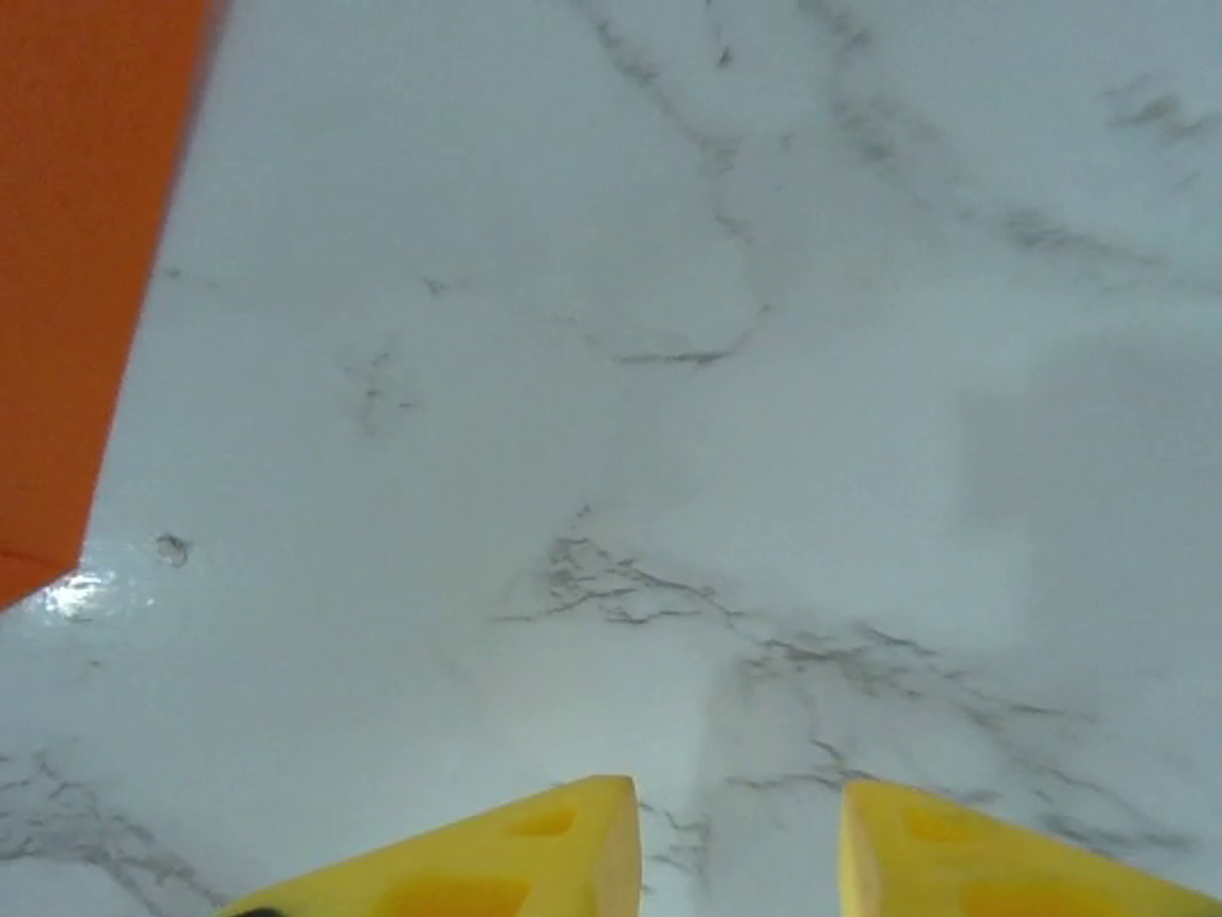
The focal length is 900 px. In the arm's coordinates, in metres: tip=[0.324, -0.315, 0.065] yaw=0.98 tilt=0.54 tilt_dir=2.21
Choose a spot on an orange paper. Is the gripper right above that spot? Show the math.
Orange paper: at (99, 74)
Spot straight below the gripper: (677, 725)
Gap right in the picture ≈ -0.087 m
Gap up in the picture ≈ 0.097 m
Picture right, in the arm's axes = (cos(yaw), sin(yaw)) = (cos(0.98), sin(0.98)) = (0.557, 0.830)
Picture up, in the arm's axes = (-sin(yaw), cos(yaw)) = (-0.830, 0.557)
Move = gap right * picture right + gap up * picture up = -0.087 * (0.557, 0.830) + 0.097 * (-0.830, 0.557) = (-0.129, -0.018) m
Target = tip + move = (0.324, -0.315) + (-0.129, -0.018) = (0.195, -0.333) m
Distance to move = sqrt((-0.129)^2 + (-0.018)^2) = 0.130 m
Lined up (within 0.02 m)? 0.130 >= 0.02, so no
